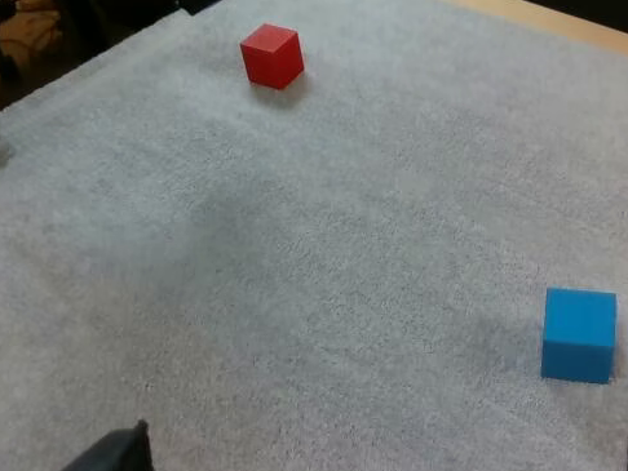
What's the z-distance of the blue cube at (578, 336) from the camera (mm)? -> 458
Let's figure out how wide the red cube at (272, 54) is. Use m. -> 0.053
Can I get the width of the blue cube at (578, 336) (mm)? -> 41
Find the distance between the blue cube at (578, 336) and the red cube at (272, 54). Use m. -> 0.388
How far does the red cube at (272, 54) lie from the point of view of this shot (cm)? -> 70.1
